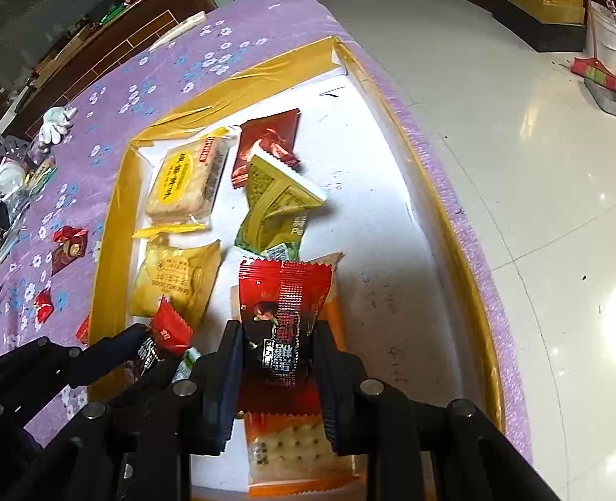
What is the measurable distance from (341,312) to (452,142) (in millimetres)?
1183

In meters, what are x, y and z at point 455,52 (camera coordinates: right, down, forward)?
(0.839, -1.070, 1.283)

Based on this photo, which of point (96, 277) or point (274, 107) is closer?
point (96, 277)

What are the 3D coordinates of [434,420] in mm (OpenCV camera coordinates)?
(36, 47, 71)

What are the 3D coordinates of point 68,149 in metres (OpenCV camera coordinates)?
(-0.458, -0.199, 0.434)

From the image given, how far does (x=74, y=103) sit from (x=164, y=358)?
0.752 m

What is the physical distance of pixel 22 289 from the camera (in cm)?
30.6

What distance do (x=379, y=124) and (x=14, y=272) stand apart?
56.7 cm

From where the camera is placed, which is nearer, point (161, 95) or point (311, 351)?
point (311, 351)

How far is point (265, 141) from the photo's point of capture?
20.0 cm

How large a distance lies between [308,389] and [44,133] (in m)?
0.769

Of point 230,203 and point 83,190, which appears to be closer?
point 230,203

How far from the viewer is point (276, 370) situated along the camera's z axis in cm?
11.1

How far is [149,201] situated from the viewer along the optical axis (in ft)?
0.787

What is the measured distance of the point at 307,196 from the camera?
6.29 inches

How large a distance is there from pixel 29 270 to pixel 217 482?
41.6 cm

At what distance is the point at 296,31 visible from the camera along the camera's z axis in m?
0.329

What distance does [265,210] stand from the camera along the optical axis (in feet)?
0.533

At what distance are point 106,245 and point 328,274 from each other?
193 millimetres

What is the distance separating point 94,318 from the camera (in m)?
0.181

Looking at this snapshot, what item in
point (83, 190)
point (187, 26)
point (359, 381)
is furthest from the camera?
point (187, 26)

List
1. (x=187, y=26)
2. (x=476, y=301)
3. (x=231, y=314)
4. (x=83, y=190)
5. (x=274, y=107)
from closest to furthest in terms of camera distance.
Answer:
(x=476, y=301) < (x=231, y=314) < (x=274, y=107) < (x=83, y=190) < (x=187, y=26)

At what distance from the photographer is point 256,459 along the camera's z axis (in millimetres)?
125
